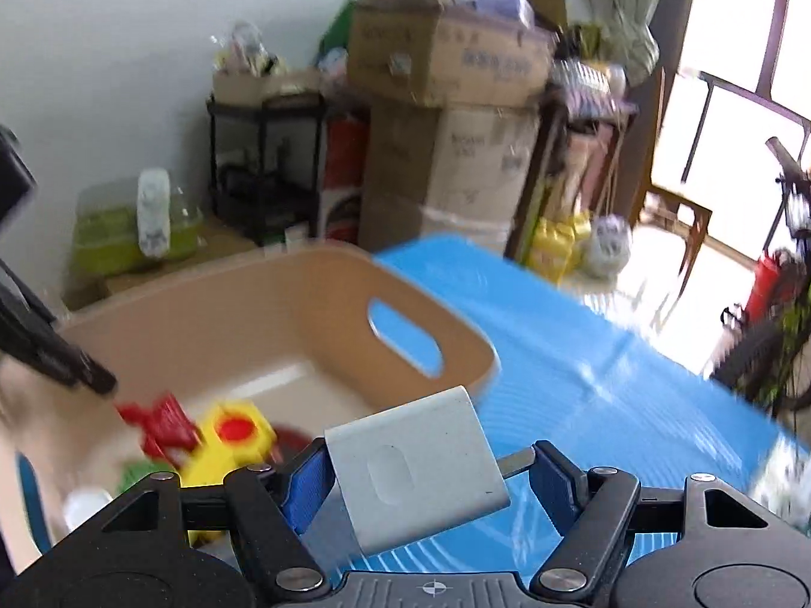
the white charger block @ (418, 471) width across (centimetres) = 4
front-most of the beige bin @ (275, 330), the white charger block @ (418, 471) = white charger block
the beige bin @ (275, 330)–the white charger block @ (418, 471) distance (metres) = 0.29
